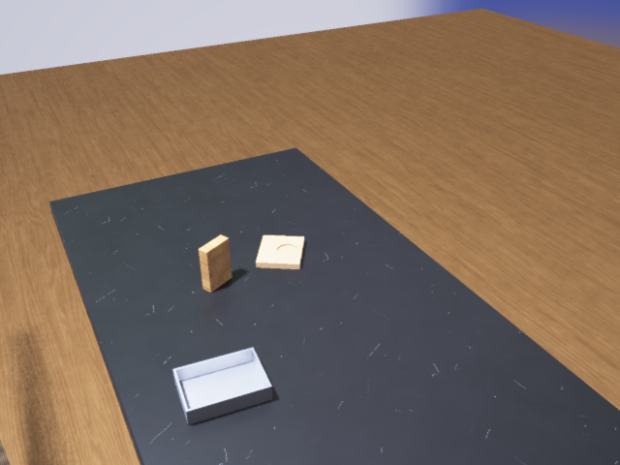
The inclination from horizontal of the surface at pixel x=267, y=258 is 2°.
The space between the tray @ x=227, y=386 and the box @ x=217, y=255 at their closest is 0.16 metres.
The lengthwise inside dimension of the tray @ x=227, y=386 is 0.09 metres.
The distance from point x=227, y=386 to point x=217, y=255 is 0.21 metres.
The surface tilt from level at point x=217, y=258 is 90°.
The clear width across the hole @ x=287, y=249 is 0.03 metres.
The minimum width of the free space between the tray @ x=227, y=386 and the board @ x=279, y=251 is 0.20 metres.
